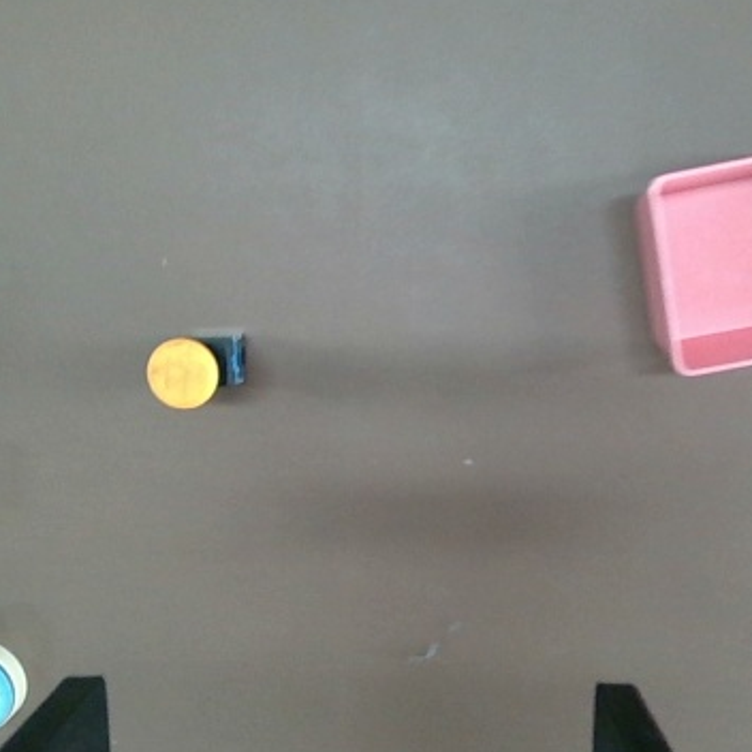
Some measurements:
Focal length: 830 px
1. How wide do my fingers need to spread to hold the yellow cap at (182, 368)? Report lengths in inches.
1.5 in
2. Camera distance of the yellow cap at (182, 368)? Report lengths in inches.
17.8 in
